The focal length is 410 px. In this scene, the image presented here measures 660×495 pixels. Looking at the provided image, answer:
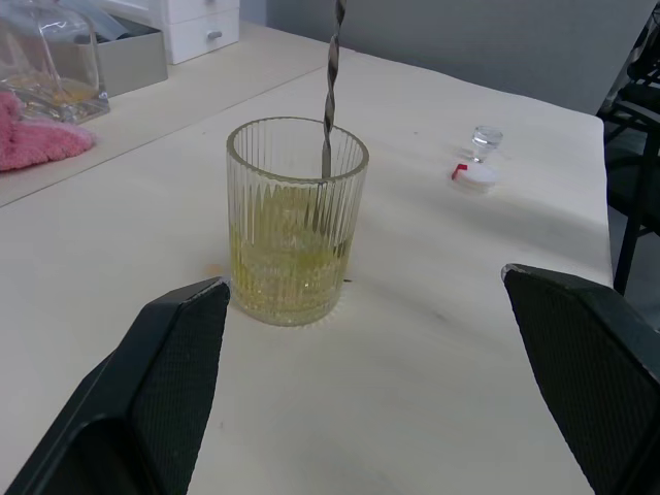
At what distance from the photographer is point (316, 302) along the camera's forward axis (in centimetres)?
22.2

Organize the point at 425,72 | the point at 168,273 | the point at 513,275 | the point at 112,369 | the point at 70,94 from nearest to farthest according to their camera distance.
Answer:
the point at 112,369 → the point at 513,275 → the point at 168,273 → the point at 70,94 → the point at 425,72

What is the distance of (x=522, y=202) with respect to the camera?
366 mm

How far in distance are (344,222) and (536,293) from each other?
118mm

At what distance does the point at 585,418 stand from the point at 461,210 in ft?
0.932

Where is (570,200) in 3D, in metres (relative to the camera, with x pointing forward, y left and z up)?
(0.382, -0.227, 0.041)

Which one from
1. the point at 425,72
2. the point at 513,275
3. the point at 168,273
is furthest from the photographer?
the point at 425,72

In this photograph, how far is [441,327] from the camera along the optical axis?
0.782ft

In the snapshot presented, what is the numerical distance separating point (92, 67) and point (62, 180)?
12.9cm

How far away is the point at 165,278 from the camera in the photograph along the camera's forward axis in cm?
24.0

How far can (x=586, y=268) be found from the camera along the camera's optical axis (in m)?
0.301

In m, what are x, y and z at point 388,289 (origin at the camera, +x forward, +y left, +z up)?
(0.258, -0.037, -0.029)

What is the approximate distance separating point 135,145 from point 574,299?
14.47 inches

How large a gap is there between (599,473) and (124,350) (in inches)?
3.14

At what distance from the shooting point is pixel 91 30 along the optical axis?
360 mm

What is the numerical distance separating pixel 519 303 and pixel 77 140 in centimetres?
35.5

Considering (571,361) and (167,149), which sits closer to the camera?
(571,361)

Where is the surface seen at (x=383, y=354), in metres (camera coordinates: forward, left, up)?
(0.219, -0.029, -0.059)

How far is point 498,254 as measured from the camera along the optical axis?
0.984ft

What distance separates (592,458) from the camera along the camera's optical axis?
0.068 metres

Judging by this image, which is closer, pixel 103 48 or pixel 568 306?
pixel 568 306

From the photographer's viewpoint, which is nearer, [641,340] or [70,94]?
[641,340]

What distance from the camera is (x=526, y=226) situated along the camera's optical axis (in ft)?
1.100
